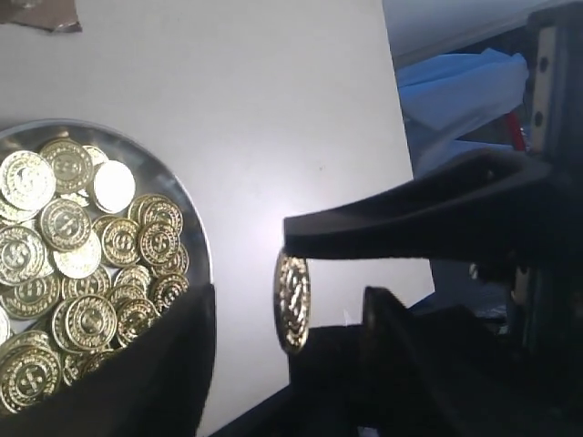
Please give distance of point (425, 18) from point (387, 204). [centimeters]
129.5 cm

Please give distance of point (59, 208) from point (85, 88). [centimeters]
9.3 cm

Please give distance of point (97, 170) from point (211, 237). [centimeters]
12.4 cm

depth of point (387, 204)
[centimeters]
15.7 cm

Judging by depth only, is point (425, 18) nearer to the viewer than point (62, 225)?
no

Can you tell how far point (211, 237) is from the camera (centimeters)?
40.1 cm

